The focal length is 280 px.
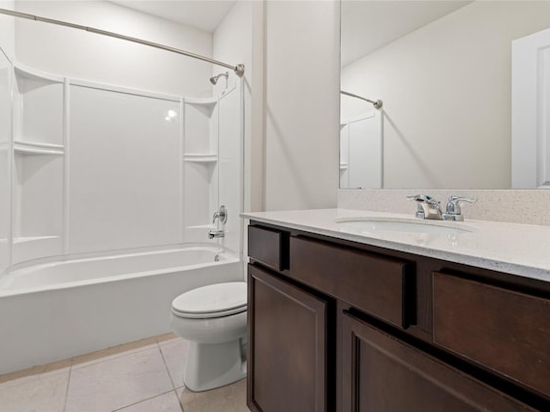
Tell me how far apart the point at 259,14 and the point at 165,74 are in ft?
4.02

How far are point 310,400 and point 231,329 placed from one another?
67 centimetres

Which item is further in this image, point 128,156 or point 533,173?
point 128,156

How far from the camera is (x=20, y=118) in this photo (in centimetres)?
218

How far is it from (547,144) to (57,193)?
2.96 meters

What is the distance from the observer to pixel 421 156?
3.61 ft

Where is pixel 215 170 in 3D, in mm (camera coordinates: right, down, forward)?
(-596, -357, 2838)

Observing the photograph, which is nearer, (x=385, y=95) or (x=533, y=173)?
(x=533, y=173)

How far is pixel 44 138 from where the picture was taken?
2268 millimetres

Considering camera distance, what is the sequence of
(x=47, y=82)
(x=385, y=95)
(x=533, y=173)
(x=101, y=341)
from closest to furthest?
(x=533, y=173), (x=385, y=95), (x=101, y=341), (x=47, y=82)

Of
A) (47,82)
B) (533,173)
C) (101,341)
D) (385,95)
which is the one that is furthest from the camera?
(47,82)

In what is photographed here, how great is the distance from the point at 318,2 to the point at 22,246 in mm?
2619

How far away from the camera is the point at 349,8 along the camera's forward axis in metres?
1.39

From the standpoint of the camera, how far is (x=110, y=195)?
252 cm

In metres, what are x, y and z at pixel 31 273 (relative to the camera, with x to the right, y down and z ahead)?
(-1.73, 0.48, 2.04)

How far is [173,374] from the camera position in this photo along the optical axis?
152cm

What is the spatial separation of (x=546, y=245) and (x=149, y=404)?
1.58 meters

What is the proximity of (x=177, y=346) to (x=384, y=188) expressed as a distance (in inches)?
62.1

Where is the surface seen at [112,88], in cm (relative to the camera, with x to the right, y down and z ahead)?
(-142, -104, 250)

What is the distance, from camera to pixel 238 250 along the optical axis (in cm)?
224

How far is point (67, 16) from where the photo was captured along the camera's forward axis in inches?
90.7

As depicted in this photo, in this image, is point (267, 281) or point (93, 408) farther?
point (93, 408)

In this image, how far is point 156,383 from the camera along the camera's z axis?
145cm
